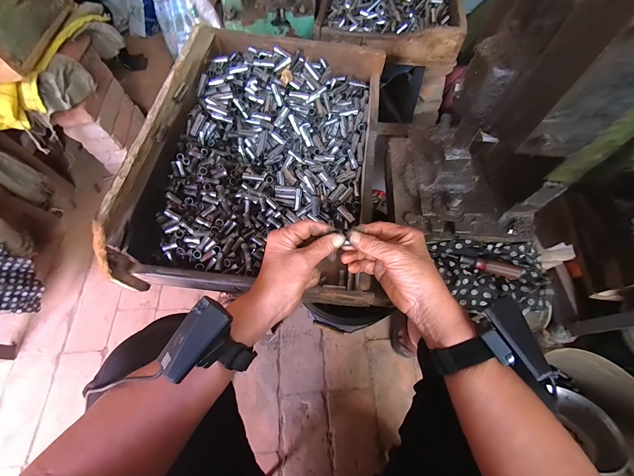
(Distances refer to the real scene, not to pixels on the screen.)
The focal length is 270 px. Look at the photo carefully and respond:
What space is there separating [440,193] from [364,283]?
0.197 metres

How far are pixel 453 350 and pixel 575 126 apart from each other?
0.233m

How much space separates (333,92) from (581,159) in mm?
399

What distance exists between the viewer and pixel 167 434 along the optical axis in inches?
9.45

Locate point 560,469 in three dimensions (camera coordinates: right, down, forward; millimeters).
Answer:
(190, 181, 213)

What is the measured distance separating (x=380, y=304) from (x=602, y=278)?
12.79 inches

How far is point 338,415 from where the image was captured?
691 mm

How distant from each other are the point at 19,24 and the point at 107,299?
27.15 inches

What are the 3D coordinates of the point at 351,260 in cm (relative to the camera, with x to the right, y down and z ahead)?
(4.2, 2.8, 33.6)

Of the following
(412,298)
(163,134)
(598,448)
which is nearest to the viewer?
(412,298)

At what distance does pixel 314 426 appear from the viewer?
2.226 ft

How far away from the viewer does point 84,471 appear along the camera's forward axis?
0.207 m

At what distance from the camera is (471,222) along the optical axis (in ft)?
1.465

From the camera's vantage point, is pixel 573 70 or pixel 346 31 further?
pixel 346 31

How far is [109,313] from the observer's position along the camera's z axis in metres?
0.795

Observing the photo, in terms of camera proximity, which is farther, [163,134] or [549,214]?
[549,214]

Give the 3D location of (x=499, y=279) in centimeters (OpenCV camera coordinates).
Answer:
(28.1, 6.4, 42.2)

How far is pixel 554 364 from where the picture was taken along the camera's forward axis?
2.042 feet

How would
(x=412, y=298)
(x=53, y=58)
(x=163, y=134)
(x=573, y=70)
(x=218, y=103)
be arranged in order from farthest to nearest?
(x=53, y=58) → (x=218, y=103) → (x=163, y=134) → (x=412, y=298) → (x=573, y=70)

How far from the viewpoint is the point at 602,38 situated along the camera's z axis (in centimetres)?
19.1

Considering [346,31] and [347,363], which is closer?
[346,31]

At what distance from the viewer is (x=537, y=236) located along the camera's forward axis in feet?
2.119

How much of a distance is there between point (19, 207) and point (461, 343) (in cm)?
118.3
